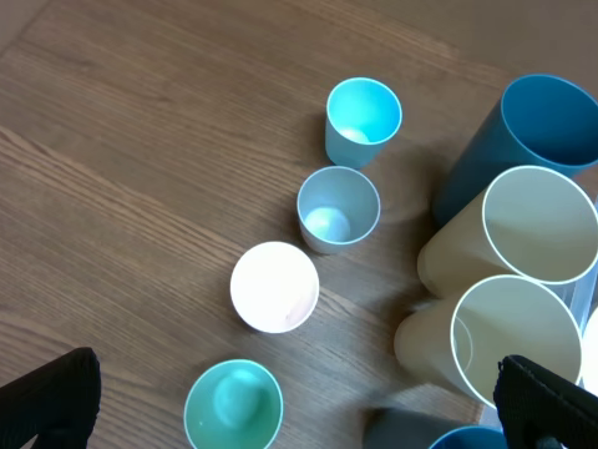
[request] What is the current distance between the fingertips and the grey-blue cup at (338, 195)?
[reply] 33.8 cm.
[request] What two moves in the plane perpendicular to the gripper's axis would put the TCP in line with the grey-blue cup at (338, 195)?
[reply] 3.8 cm right; 8.6 cm down.
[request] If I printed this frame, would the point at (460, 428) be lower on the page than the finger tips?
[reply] Yes.
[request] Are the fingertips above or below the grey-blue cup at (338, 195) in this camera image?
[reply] Below.
